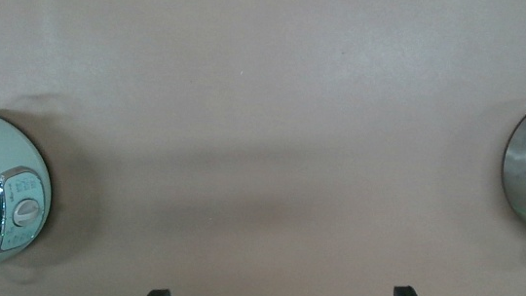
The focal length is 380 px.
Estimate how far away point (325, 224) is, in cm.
60.9
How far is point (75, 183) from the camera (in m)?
0.614
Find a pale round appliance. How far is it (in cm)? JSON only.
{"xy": [21, 185], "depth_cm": 52.9}
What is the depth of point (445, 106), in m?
0.572
